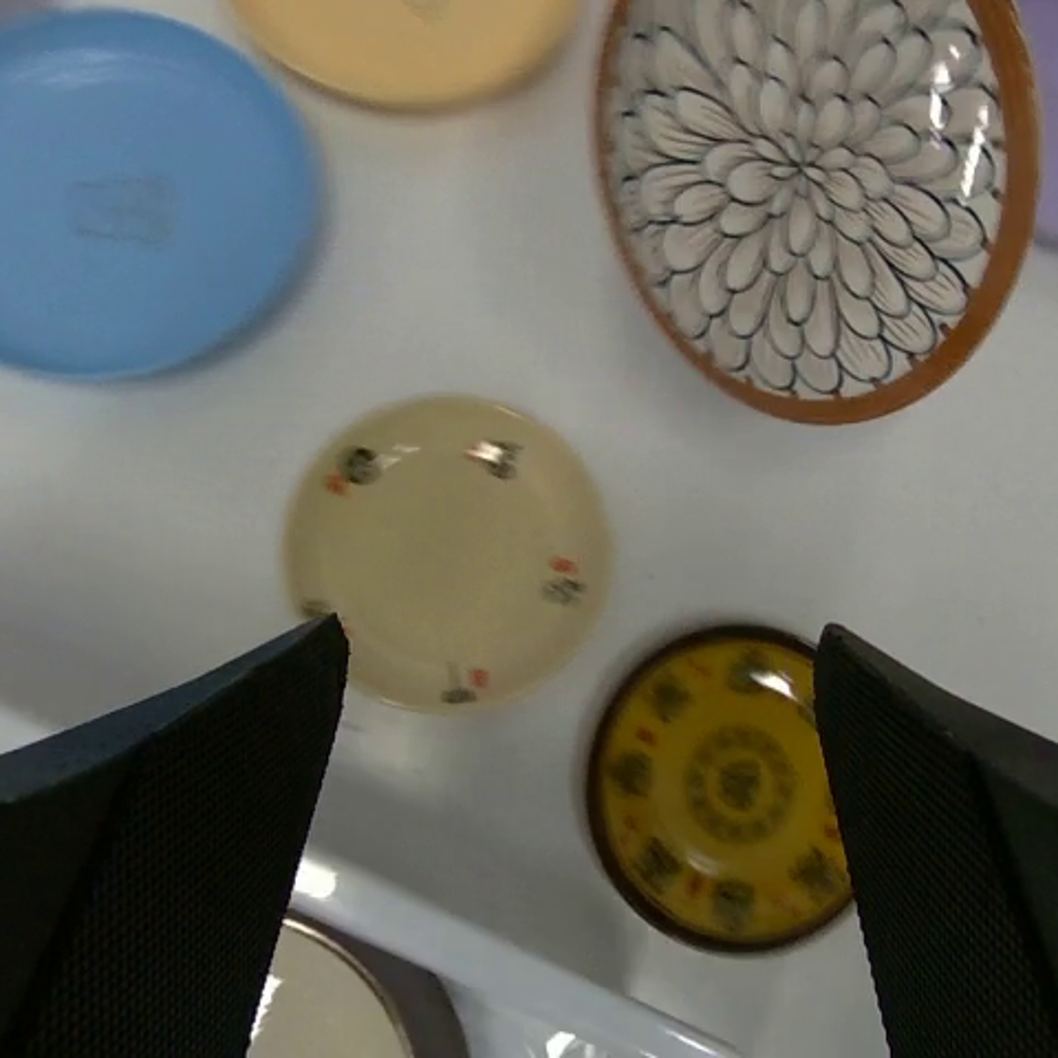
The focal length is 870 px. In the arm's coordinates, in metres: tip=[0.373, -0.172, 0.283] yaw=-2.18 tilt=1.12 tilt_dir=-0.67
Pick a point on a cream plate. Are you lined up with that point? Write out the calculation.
Cream plate: pixel (448, 554)
Spot straight below the gripper: (532, 701)
Error right in the image ≈ -0.043 m
Error up in the image ≈ 0.069 m
Image right, in the arm's axes = (cos(yaw), sin(yaw)) = (cos(-2.18), sin(-2.18)) = (-0.572, -0.820)
Image up, in the arm's axes = (-sin(yaw), cos(yaw)) = (0.820, -0.572)
Move = error right · image right + error up · image up = -0.043 · (-0.572, -0.820) + 0.069 · (0.820, -0.572) = (0.081, -0.004) m
Goal = tip + move = (0.373, -0.172) + (0.081, -0.004) = (0.454, -0.176) m
Length of the move = √(0.081² + (-0.004)²) = 0.081 m
Lined up (within 0.02 m)? 0.081 ≥ 0.02, so no
